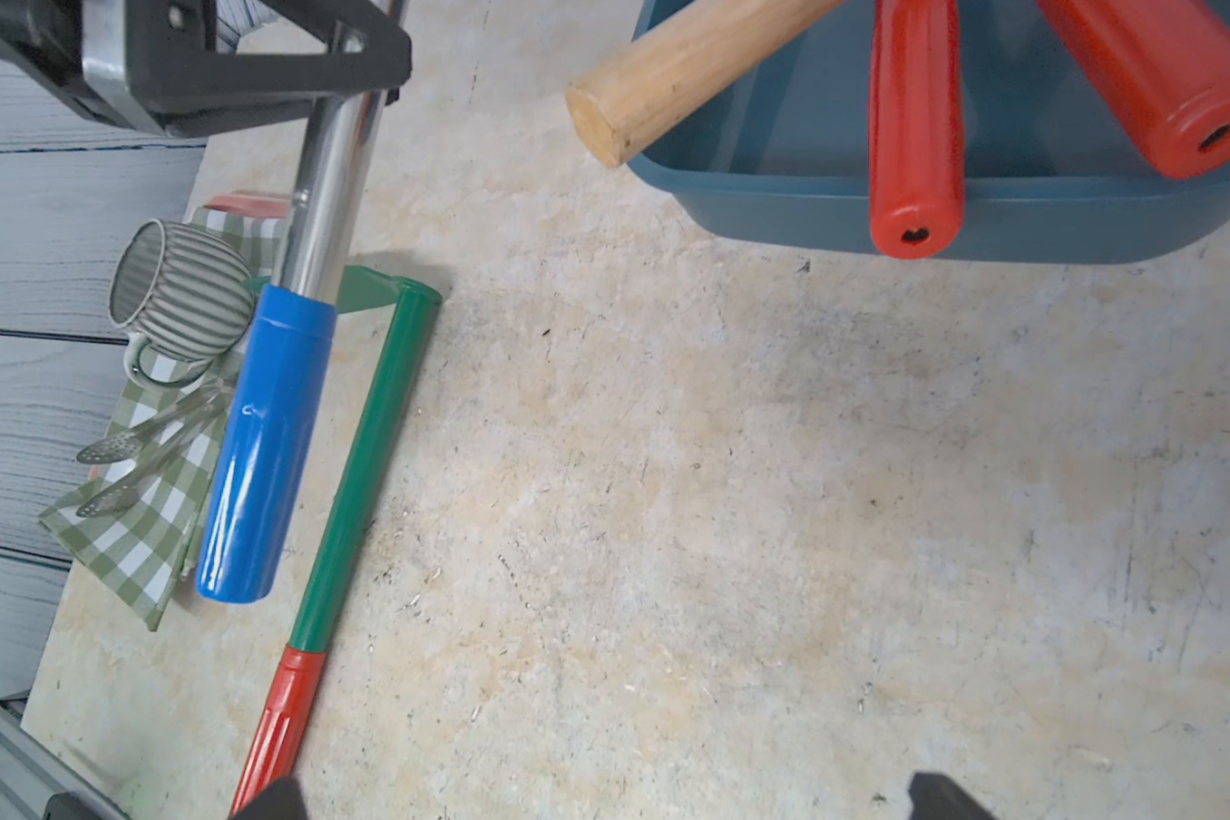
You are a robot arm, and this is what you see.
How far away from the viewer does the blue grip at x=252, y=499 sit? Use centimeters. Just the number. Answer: 20.6
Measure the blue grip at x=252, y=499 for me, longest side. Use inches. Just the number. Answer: 3.9
